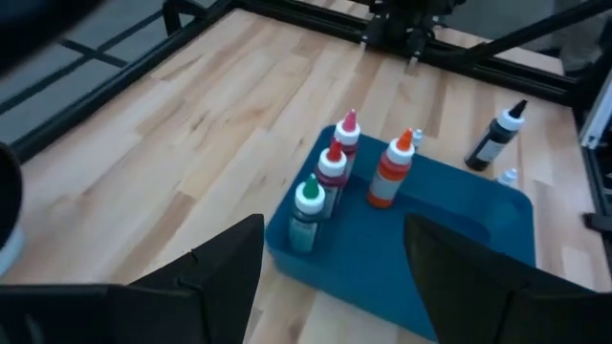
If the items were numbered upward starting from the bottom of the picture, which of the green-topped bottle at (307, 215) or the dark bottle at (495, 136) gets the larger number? the dark bottle
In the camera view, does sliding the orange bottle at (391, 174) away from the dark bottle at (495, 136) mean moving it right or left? left
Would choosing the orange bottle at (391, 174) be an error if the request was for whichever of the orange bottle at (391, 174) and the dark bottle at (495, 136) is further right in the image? yes
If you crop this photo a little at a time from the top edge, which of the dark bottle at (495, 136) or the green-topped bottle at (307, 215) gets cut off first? the dark bottle
